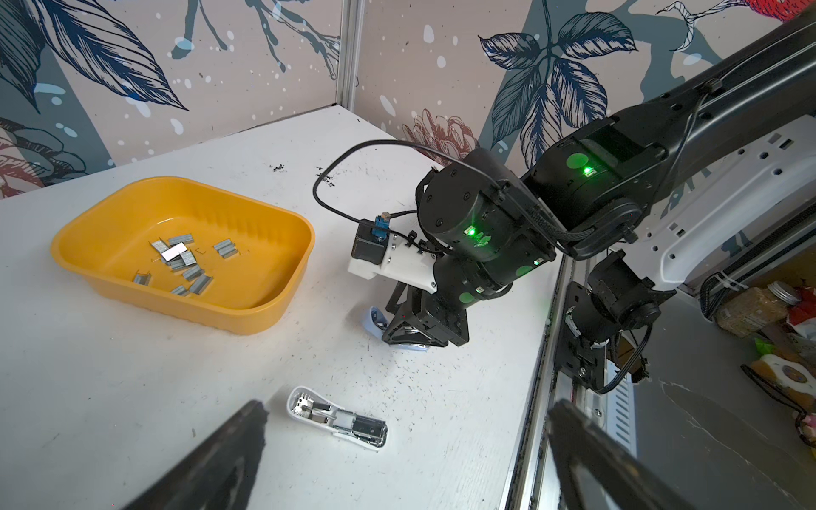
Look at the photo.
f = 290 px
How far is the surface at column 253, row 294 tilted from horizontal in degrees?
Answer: 1
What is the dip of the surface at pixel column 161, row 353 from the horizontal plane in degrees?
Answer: 0
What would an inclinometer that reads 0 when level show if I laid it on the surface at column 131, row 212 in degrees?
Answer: 84
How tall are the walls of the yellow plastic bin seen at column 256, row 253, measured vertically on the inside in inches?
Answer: 2.5
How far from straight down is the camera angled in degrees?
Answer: 46
